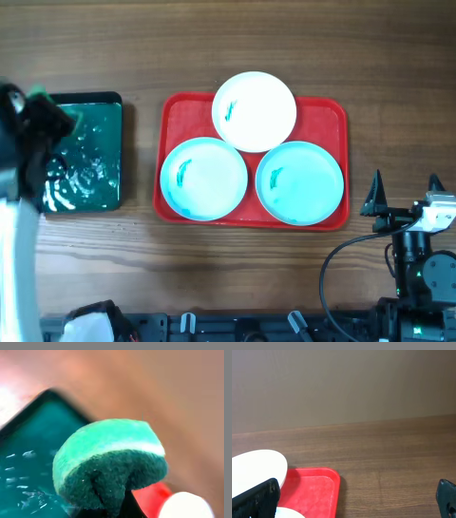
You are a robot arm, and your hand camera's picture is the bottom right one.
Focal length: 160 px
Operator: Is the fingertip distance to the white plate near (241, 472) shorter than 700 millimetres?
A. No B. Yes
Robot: B
